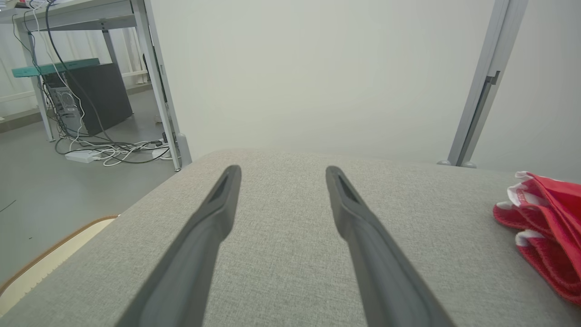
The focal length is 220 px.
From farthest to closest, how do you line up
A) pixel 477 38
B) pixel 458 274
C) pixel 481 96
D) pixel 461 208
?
pixel 481 96
pixel 477 38
pixel 461 208
pixel 458 274

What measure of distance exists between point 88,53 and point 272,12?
8.769ft

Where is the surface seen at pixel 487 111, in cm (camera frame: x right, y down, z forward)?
(53.3, -12.4, 59.1)

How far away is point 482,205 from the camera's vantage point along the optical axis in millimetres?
292

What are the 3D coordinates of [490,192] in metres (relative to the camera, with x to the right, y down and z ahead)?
(0.291, 0.052, 0.318)

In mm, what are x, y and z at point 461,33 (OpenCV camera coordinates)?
(415, -303, 528)

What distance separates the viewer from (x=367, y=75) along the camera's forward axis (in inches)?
24.72

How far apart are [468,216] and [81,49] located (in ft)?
10.552

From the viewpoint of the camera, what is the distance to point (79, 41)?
6.910 feet

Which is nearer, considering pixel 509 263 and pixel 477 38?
pixel 509 263

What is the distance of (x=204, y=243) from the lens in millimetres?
67

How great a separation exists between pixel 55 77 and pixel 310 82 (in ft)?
5.694

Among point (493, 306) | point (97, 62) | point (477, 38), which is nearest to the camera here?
point (493, 306)

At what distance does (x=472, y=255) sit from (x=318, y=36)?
0.600 meters

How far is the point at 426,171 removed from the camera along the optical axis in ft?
1.260

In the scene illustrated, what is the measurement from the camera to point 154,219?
29.9 centimetres

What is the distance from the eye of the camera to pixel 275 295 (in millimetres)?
201

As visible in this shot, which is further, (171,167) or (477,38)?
(171,167)

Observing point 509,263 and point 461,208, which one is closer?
point 509,263

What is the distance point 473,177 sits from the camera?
364mm

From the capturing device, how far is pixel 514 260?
8.44 inches

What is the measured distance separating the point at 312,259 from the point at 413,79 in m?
0.578

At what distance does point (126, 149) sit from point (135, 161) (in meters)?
0.184
